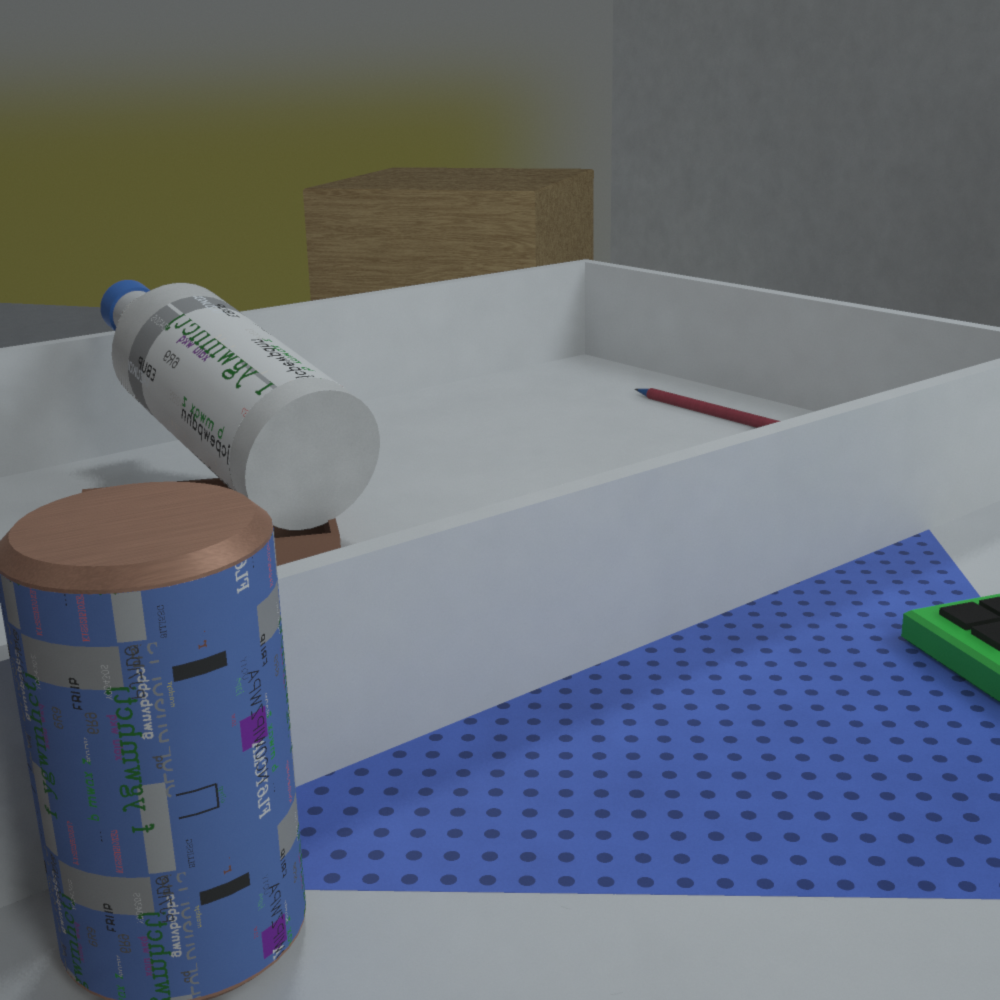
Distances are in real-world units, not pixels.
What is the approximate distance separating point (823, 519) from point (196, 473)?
1.172ft

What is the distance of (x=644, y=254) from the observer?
18.466ft

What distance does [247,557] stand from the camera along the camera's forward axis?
0.293m

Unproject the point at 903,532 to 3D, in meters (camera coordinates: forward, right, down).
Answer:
(0.607, 0.196, 0.016)

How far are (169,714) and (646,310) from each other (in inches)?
26.81

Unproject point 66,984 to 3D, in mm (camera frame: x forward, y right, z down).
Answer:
(328, -114, 127)

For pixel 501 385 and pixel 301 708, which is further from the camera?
pixel 501 385

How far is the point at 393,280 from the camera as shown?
104.91 inches

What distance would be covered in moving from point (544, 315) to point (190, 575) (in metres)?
0.689

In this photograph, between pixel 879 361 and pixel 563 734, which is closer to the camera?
pixel 563 734

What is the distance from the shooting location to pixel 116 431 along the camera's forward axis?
0.755 metres

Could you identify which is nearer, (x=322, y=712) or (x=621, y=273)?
(x=322, y=712)

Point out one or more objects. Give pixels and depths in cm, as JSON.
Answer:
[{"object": "pen", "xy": [707, 408], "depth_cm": 80.7}, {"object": "bottle", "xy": [242, 401], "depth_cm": 55.0}]

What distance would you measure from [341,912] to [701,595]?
0.741 ft

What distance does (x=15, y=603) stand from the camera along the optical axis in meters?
0.285

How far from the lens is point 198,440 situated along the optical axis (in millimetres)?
573

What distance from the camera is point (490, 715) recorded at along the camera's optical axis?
455mm

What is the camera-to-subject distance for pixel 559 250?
2727 mm
